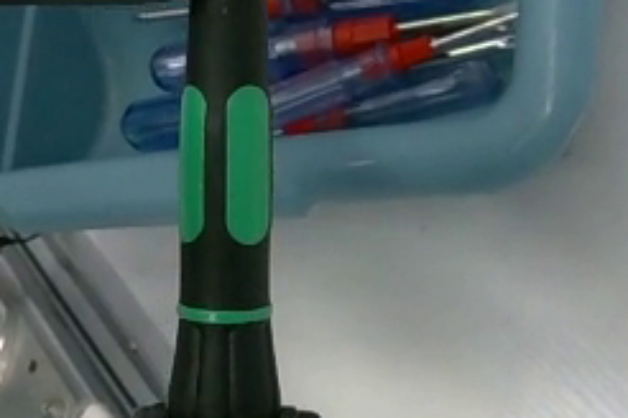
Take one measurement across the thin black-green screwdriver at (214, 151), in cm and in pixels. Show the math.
Physical size ~ 1.3 cm
Endpoints: (179, 151), (271, 151)
Apparent size = 271 - 179 = 92 px
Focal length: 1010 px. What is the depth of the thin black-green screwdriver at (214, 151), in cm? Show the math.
Depth = focal length * physical size / apparent size = 1010 * 1.3 / 92 = 14.3 cm
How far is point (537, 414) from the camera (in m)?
0.327
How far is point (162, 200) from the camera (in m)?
0.323
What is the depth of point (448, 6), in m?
0.355
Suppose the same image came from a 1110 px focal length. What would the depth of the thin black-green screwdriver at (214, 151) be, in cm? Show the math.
Depth = focal length * physical size / apparent size = 1110 * 1.3 / 92 = 15.7 cm
